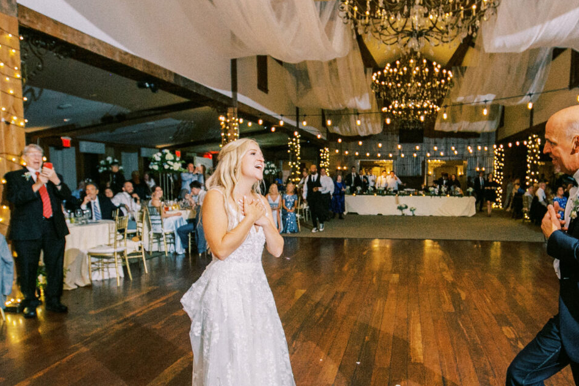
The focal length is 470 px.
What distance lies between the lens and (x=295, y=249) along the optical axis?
8296mm

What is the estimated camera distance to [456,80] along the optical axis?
49.0 ft

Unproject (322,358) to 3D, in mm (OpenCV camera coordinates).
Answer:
(241, 1191, 3255)

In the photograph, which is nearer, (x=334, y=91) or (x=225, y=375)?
(x=225, y=375)

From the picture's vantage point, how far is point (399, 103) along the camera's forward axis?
11.5 m

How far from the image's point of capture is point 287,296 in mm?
5016

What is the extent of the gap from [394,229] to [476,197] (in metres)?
6.44

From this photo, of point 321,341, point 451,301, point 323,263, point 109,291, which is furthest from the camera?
point 323,263

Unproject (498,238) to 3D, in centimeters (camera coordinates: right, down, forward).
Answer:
(453, 99, 962)

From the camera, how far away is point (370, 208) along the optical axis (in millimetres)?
16215

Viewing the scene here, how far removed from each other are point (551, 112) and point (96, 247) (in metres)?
10.7

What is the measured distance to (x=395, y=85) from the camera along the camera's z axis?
1114 cm

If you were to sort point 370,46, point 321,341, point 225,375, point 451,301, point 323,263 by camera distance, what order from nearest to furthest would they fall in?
point 225,375
point 321,341
point 451,301
point 323,263
point 370,46

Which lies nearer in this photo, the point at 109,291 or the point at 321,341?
the point at 321,341

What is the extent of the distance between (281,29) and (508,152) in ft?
53.8

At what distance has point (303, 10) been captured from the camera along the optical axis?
18.5 feet

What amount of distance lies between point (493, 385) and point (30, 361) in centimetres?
317

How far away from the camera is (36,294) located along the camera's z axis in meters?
4.68

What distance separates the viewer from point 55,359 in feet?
11.3

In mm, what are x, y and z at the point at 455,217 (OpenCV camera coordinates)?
(5633, 837, 15301)

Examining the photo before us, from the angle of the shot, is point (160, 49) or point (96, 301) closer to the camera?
point (96, 301)

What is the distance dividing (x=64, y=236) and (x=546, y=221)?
4.52 metres

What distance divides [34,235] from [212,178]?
3175 mm
